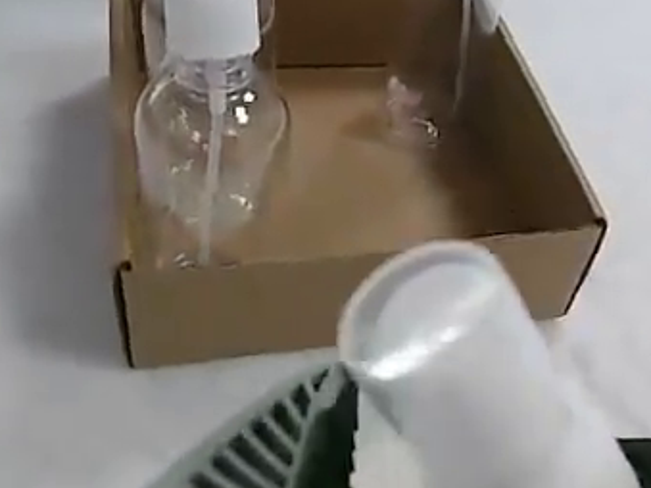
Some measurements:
**Question:** Please tell me the depth of the surface at (279,366) as seen from the camera. (Unit: cm)
**Answer:** 29.7

**Question:** Please tell me the depth of the surface at (281,196) as seen from the camera. (Unit: cm)
**Answer:** 34.1

**Question:** Please tell me the depth of the surface at (554,22) as seen from the camera. (Unit: cm)
**Answer:** 43.9

**Question:** Please tell me the depth of the surface at (550,458) as seen from the camera. (Unit: cm)
**Answer:** 10.2

**Question:** Please tell me the depth of the surface at (102,442) as seen from the camera. (Unit: cm)
**Answer:** 27.5

**Question:** Please tell me the depth of the surface at (367,195) as seen from the camera. (Unit: cm)
**Answer:** 34.6

